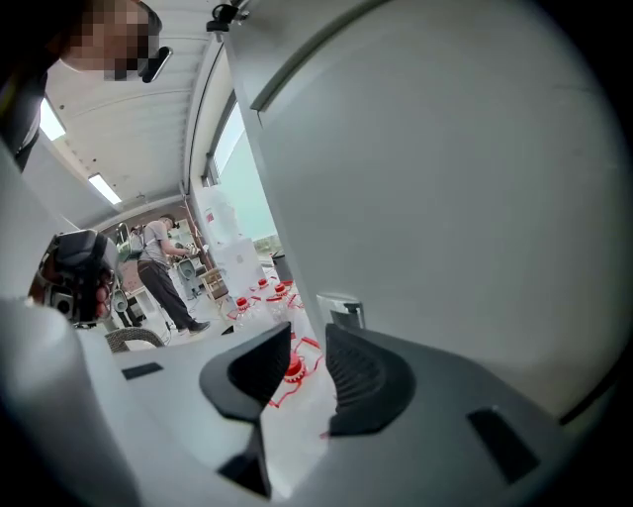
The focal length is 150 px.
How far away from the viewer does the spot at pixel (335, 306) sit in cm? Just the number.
12

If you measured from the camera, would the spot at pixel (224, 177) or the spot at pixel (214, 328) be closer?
spot at pixel (214, 328)

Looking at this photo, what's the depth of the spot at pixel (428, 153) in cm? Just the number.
5

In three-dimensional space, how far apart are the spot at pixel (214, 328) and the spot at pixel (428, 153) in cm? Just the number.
226

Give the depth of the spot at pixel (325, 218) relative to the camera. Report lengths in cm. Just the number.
10

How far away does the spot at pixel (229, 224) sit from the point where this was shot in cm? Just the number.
112

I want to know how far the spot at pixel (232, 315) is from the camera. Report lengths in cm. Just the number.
86

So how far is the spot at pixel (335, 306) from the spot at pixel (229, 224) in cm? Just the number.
124

